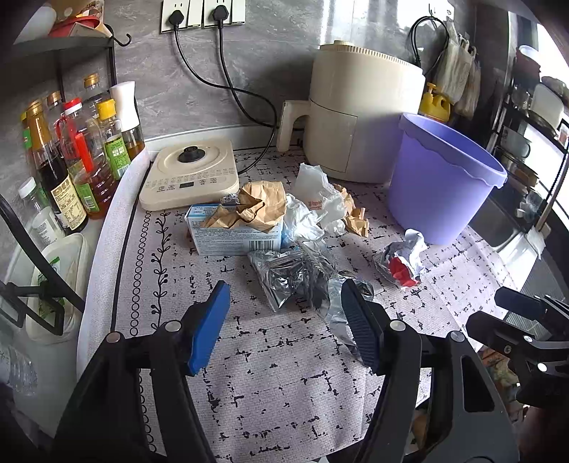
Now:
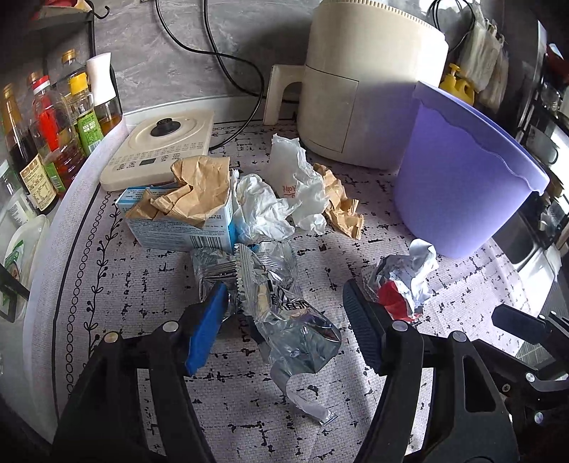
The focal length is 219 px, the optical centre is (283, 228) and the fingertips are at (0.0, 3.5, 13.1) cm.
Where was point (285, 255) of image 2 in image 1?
[321, 250]
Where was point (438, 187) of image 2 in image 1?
[420, 194]
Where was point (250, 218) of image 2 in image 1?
[291, 226]
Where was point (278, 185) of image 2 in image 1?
[307, 201]
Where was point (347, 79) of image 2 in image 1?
[348, 115]
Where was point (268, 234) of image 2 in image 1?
[306, 237]
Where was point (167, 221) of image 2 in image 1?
[235, 230]
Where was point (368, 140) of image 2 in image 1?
[366, 161]
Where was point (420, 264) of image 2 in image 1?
[413, 244]
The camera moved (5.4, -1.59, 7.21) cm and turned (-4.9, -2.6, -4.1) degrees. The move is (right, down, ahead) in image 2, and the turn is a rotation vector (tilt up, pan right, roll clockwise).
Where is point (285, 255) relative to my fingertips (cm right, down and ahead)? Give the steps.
Match in image 1: (321, 250)
Lens distortion: small
With the camera's turn undone = (321, 250) rotated by (4.9, 2.6, 4.1) degrees = (330, 234)
Parallax in x = 330 - 285 = 45 px
Pixels from centre = 330 - 283 = 47 px
Depth = (focal length · move right - pixels from centre · move ahead) / parallax = (219 · 5.4 - 47 · 7.21) / 45 = (1182.6 - 338.87) / 45 = 843.73 / 45 = 18.7 cm
Right of the camera = (x - centre x) · depth / focal length = (285 - 283) · 18.7 / 219 = 0.2 cm
Down from the camera = (y - centre y) · depth / focal length = (255 - 228) · 18.7 / 219 = 2.3 cm
Offset = (right, down, depth) - fingertips = (0.2, 2.3, 18.7) - (0.0, 3.5, 13.1) = (0.2, -1.2, 5.6) cm
Would the fingertips close on that exact spot? no
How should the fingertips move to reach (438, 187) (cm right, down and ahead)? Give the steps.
Match in image 1: (420, 194)
Lens distortion: too large to triangulate
Estimated depth ≈ 17.7 cm
Right of the camera ≈ 15.5 cm
Down from the camera ≈ -4.1 cm
Offset = (right, down, depth) - fingertips = (15.5, -4.1, 17.7) - (0.0, 3.5, 13.1) = (15.5, -7.6, 4.6) cm
Would the fingertips close on that exact spot? no
